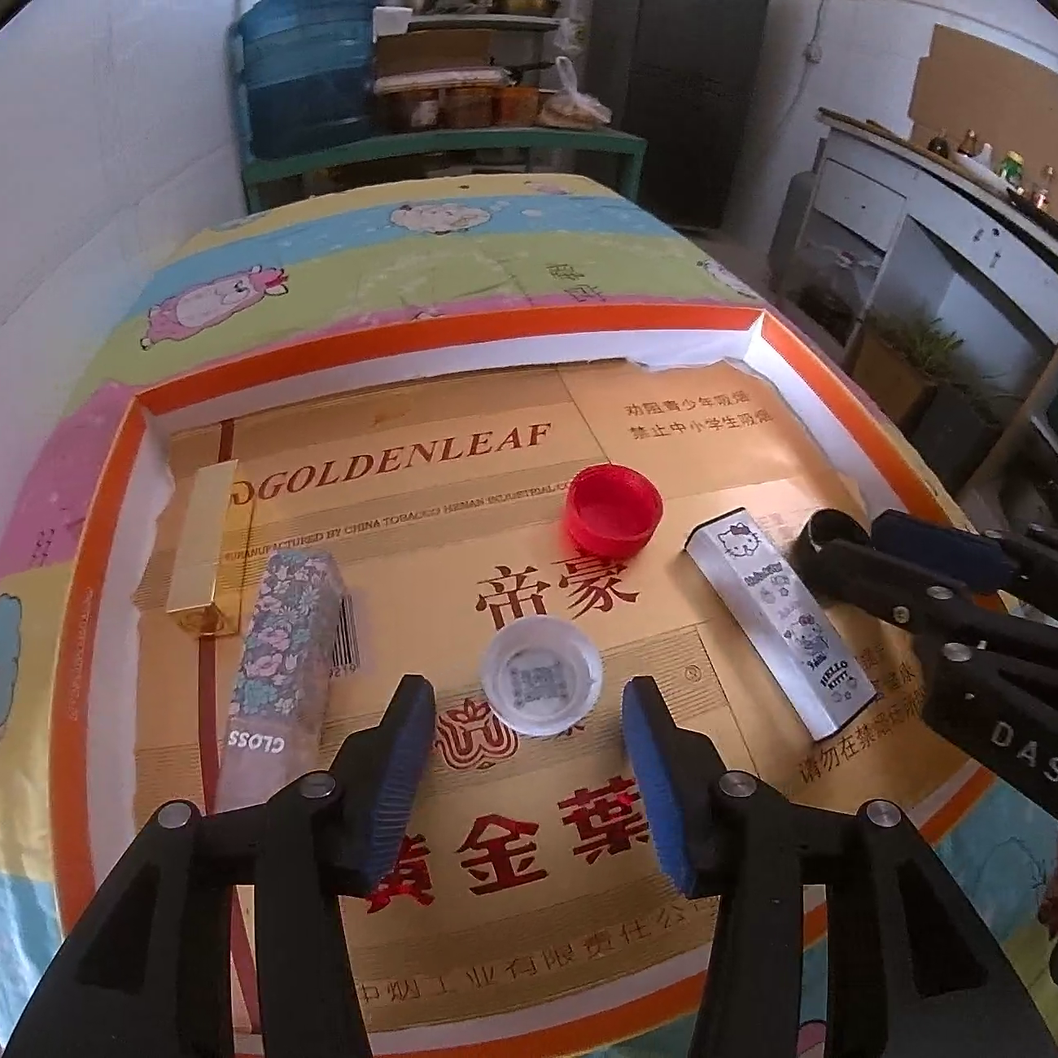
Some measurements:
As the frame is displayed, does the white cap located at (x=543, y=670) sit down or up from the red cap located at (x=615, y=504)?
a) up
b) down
b)
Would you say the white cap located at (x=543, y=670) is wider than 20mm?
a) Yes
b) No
a)
